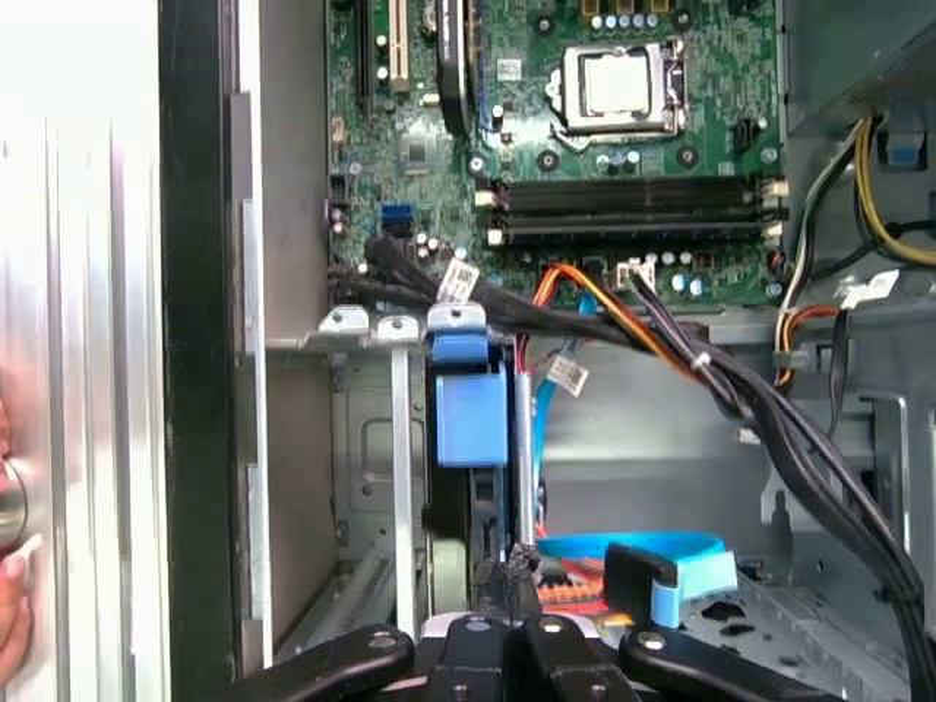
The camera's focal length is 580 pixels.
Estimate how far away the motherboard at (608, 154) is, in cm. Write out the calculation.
Actual span ≈ 24.3 cm
Edge pixels: (331, 154), (781, 154)
Apparent span = 781 - 331 = 450 px
Depth = focal length × actual span / apparent span = 580 × 24.3 / 450 = 31.3 cm
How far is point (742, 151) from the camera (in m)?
0.30
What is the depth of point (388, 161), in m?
0.32
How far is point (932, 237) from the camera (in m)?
0.31
